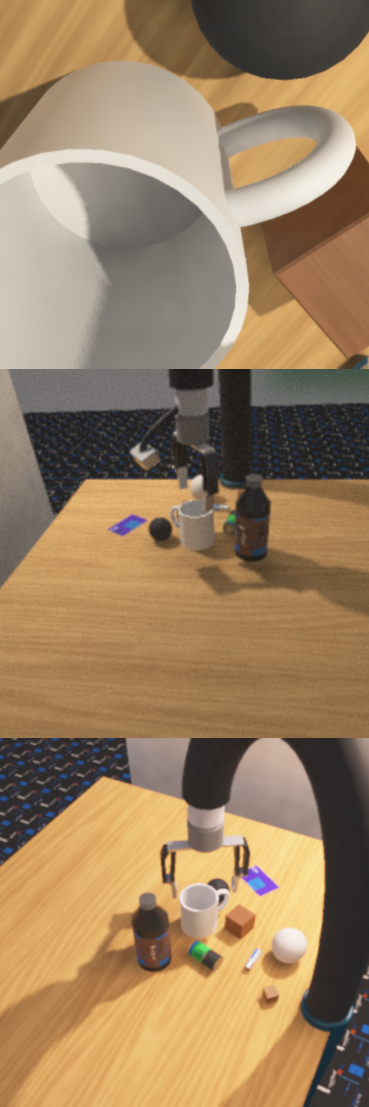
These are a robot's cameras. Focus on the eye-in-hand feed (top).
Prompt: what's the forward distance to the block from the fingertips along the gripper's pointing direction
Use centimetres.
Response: 5.6cm.

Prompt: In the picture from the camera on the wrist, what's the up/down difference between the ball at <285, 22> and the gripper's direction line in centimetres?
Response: 6.3cm up.

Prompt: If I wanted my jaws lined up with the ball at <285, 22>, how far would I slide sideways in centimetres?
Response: 3.7cm right.

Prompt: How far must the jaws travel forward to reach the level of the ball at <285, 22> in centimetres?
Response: 4.8cm.

